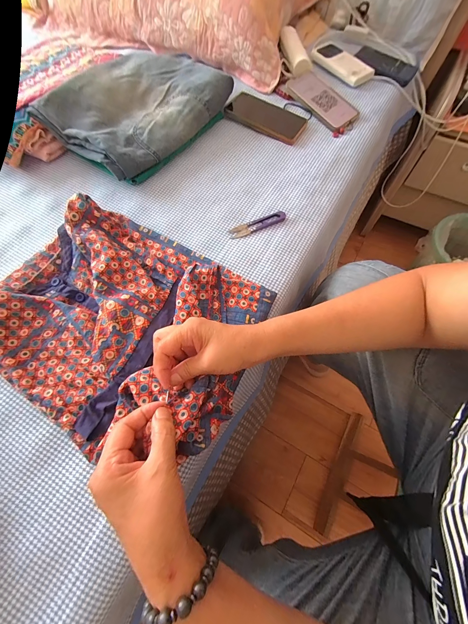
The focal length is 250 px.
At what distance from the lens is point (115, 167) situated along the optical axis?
0.425m

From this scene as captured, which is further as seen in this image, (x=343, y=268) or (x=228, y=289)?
(x=343, y=268)

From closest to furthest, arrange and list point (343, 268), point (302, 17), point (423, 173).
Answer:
point (343, 268), point (302, 17), point (423, 173)

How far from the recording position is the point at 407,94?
1.928 ft

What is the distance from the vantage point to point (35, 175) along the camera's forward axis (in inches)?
18.44

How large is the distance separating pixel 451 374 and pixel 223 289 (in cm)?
32.8

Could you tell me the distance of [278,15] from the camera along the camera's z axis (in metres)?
0.550

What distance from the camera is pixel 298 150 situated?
1.629 ft

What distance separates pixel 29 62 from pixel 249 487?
3.646 feet

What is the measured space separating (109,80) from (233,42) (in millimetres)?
287

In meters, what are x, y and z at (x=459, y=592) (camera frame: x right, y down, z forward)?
(0.160, 0.198, 0.176)

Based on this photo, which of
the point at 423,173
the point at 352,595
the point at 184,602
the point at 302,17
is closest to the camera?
the point at 184,602

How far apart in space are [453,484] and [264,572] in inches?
9.32

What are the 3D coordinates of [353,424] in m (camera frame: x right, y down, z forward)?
(0.359, 0.337, 0.747)

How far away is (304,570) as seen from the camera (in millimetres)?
305

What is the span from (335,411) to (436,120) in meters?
0.838

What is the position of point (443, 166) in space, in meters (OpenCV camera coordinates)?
(0.594, -0.413, 0.708)

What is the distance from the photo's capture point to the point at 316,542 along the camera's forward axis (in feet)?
2.092

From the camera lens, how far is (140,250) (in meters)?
0.377

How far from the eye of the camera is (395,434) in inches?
15.33

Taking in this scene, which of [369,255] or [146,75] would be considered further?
[369,255]

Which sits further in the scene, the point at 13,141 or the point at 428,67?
the point at 428,67

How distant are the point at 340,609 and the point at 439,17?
1138 millimetres
